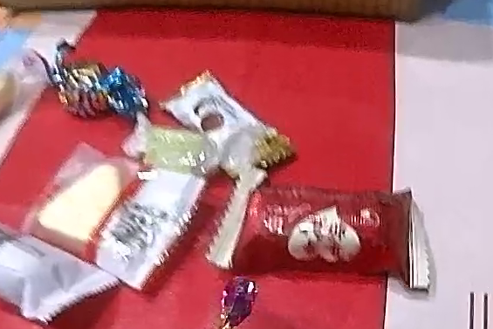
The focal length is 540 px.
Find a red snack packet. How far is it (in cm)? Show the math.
Location: (272, 228)
Edges: (221, 220), (426, 240)
Span in pixels = √((426 − 221)² + (240 − 220)²) = 206 px
Real span ≈ 6.7 cm
Distance from the camera = focal length × real span / span in pixels = 540 × 6.7 / 206 = 17.6 cm
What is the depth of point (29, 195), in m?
0.20
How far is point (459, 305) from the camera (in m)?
0.16
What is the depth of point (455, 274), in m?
0.17
